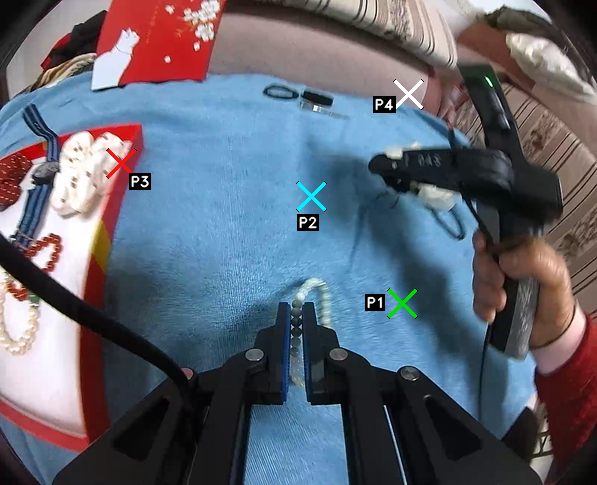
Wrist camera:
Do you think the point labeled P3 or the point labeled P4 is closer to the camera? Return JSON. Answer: {"result": "point labeled P3"}
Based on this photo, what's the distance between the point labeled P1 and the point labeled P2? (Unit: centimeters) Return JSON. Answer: {"result_cm": 12.3}
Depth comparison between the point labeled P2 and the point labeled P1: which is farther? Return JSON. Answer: {"result": "point labeled P2"}
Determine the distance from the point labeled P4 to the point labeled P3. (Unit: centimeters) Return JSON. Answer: {"result_cm": 63.0}
